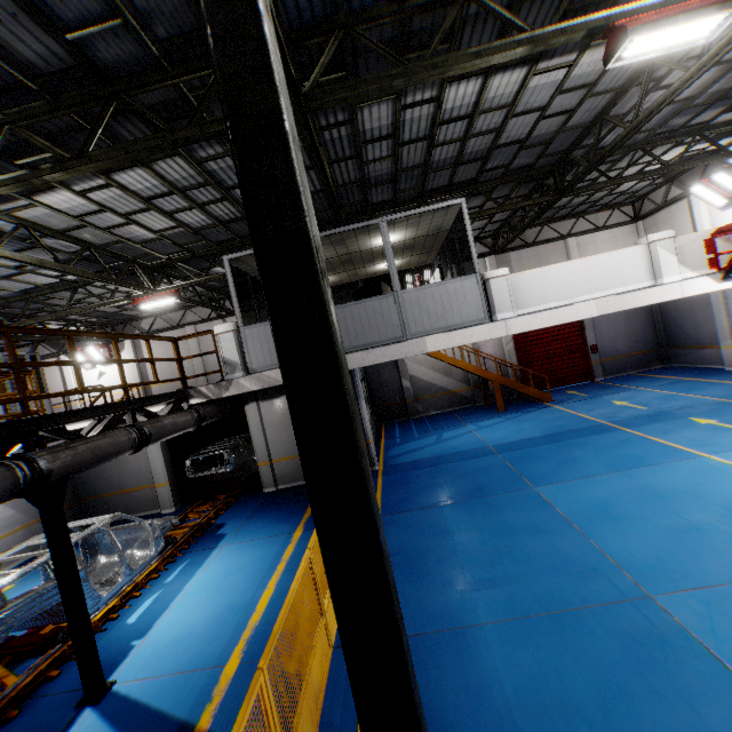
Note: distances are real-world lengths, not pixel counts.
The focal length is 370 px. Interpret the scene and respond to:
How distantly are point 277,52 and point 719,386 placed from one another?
18.6m

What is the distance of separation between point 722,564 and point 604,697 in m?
3.07

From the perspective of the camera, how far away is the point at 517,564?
20.5 ft

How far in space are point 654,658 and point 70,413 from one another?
8.60 m

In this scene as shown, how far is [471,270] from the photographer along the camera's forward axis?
20.5 meters

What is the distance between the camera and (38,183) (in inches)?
241

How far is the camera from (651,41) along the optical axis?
5434 millimetres

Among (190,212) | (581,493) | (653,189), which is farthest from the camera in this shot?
(653,189)

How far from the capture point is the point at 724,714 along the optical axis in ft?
11.3

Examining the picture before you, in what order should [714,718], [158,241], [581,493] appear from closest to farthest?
[714,718], [581,493], [158,241]

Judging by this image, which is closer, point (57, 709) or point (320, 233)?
point (57, 709)

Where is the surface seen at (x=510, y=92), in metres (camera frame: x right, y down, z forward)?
(3.28, -6.21, 8.30)

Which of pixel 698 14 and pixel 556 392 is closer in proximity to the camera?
pixel 698 14

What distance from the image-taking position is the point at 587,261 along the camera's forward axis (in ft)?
28.1

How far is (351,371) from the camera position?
511 inches

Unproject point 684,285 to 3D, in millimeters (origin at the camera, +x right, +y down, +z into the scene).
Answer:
(7309, -1850, 8398)

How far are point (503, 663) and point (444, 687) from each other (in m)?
0.79

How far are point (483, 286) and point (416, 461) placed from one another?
6886 millimetres

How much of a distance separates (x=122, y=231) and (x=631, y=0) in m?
12.9

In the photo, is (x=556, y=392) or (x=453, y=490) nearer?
(x=453, y=490)

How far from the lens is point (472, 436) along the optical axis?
14.7 m

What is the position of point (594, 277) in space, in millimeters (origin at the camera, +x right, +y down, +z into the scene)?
(5348, -2078, 8578)

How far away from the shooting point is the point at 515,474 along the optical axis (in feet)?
33.0
